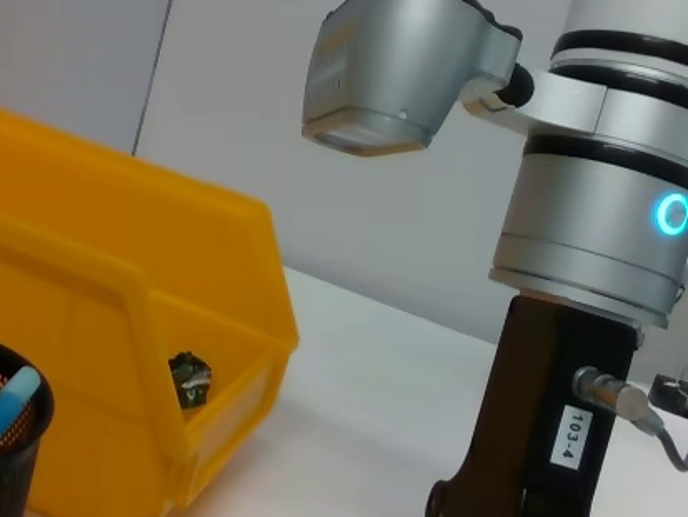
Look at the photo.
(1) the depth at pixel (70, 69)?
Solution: Pixel (70, 69) appears at a camera distance of 69cm.
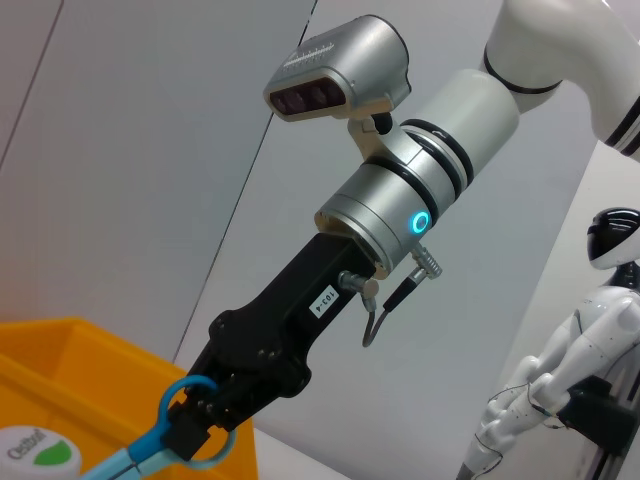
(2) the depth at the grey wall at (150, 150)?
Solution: The grey wall at (150, 150) appears at a camera distance of 61cm.
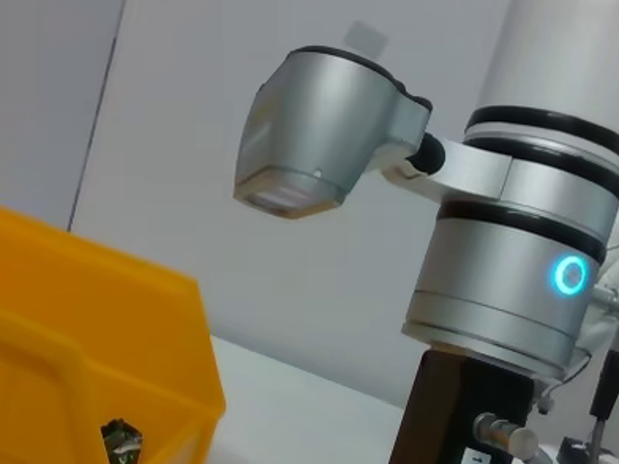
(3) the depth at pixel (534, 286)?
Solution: Pixel (534, 286) appears at a camera distance of 35cm.
